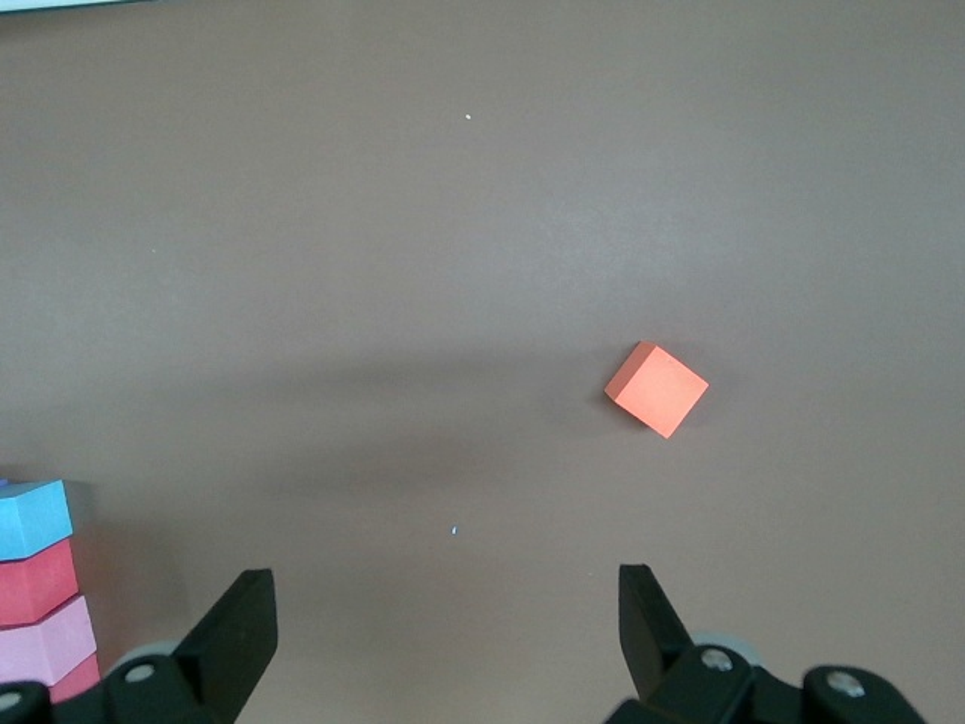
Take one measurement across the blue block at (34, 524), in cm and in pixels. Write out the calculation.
Real size ≈ 6.9 cm
Opposite edges: (31, 482), (37, 551)
Size in the image = √((37 − 31)² + (551 − 482)²) = 69 px
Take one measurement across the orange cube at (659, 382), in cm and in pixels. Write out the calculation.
Real size ≈ 6.1 cm
Opposite edges: (635, 415), (676, 360)
Size in the image = √((676 − 635)² + (415 − 360)²) = 69 px
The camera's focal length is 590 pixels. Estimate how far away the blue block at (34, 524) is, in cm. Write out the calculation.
Distance = focal length × real size ÷ size in the image = 590 × 6.9 ÷ 69 = 59.0 cm
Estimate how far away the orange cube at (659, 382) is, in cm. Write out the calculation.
Distance = focal length × real size ÷ size in the image = 590 × 6.1 ÷ 69 = 52.2 cm
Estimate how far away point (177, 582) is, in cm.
61.5
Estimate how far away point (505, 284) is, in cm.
56.6
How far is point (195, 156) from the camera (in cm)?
56.6
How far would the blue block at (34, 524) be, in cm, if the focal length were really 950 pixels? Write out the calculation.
Distance = focal length × real size ÷ size in the image = 950 × 6.9 ÷ 69 = 95.0 cm
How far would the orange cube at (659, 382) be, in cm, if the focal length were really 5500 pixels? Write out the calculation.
Distance = focal length × real size ÷ size in the image = 5500 × 6.1 ÷ 69 = 486.2 cm
